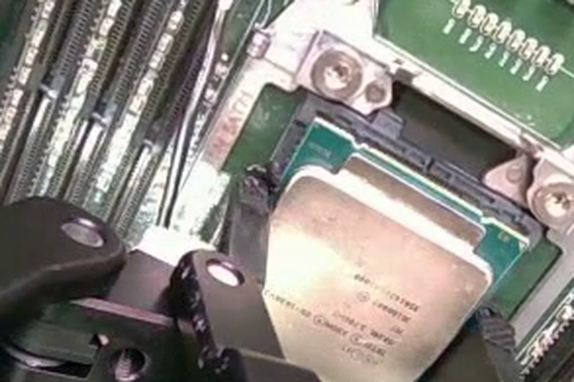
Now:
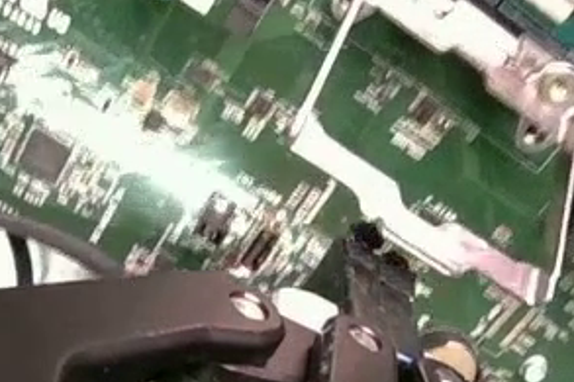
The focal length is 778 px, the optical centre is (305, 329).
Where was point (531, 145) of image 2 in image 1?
out of view
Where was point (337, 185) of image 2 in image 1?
out of view
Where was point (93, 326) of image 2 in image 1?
on the gripper
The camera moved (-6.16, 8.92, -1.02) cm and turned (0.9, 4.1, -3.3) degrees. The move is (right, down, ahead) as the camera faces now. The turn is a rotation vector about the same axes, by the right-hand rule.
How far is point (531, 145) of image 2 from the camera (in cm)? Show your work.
Match in image 1: out of view, so can't triangulate
Depth by eye ≈ 19.5 cm
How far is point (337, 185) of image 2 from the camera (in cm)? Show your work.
Match in image 1: out of view, so can't triangulate
Depth by eye ≈ 20.2 cm
